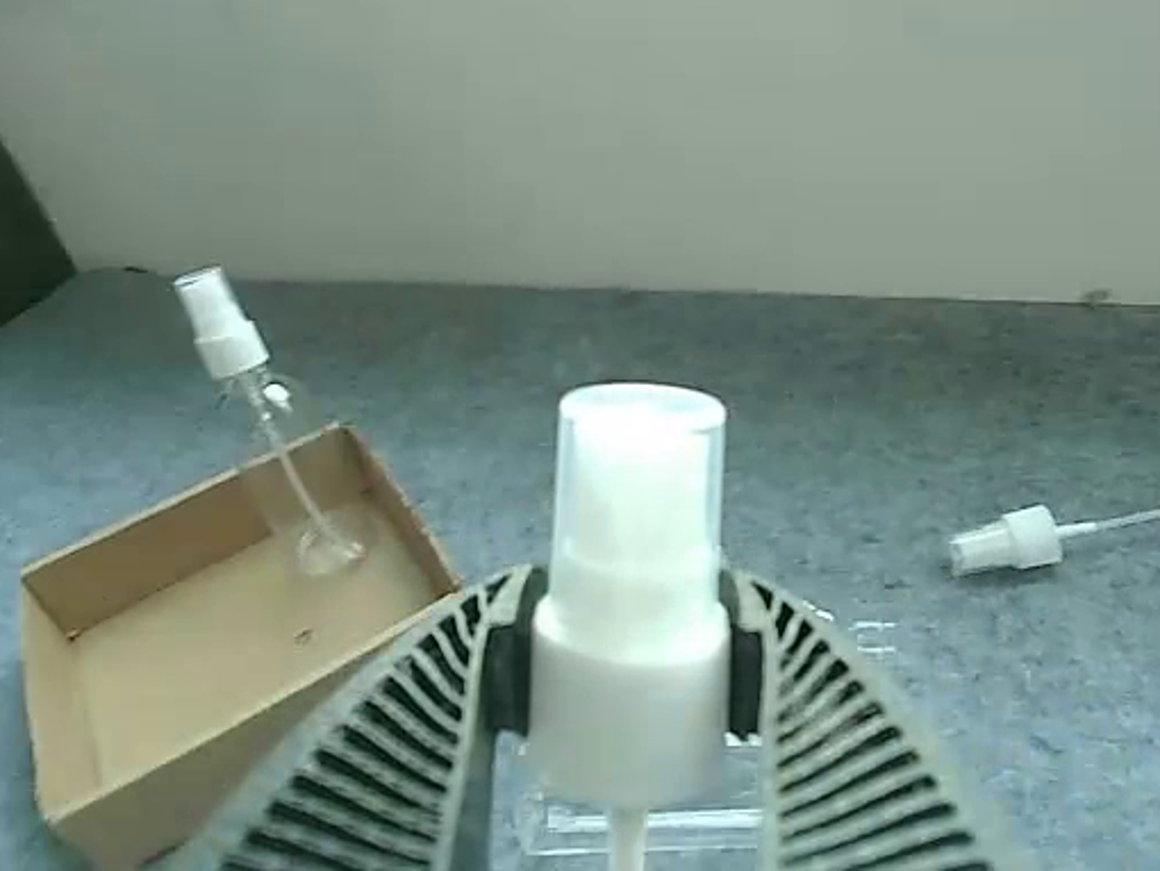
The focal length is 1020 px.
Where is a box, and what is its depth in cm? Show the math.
Position in the image: (89, 767)
Endpoints: (34, 767), (374, 458)
Size in the image = √((374 − 34)² + (767 − 458)²) = 459 px
Real size ≈ 17.9 cm
Depth = focal length × real size / size in the image = 1020 × 17.9 / 459 = 39.8 cm
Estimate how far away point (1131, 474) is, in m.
0.431
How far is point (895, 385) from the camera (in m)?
0.502
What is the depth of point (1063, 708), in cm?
35.1
